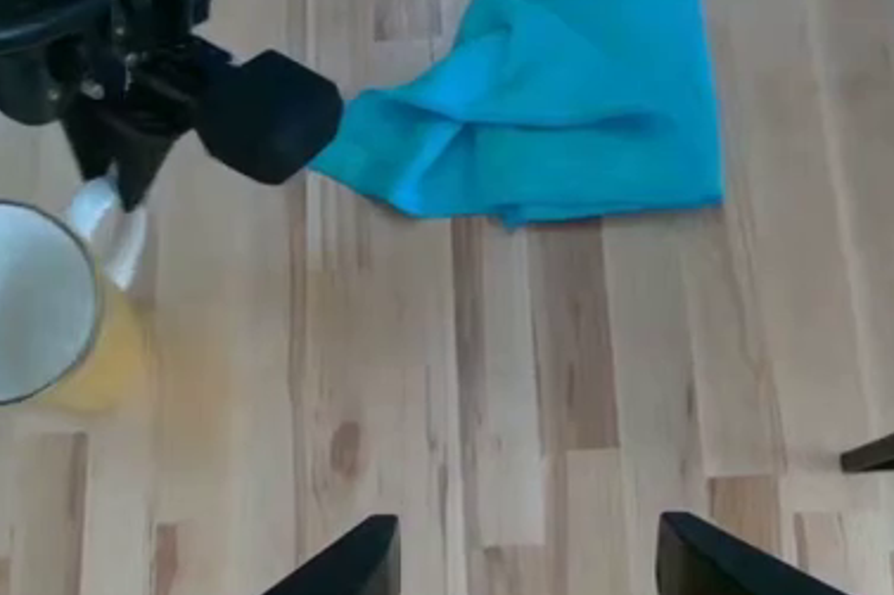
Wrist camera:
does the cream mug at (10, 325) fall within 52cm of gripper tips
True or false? true
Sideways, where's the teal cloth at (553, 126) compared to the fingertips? From here, 39mm to the right.
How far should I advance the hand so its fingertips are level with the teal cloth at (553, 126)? 380mm more.
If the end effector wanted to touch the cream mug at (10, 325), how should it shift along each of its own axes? It's 224mm to the left, 31mm down and 252mm forward.
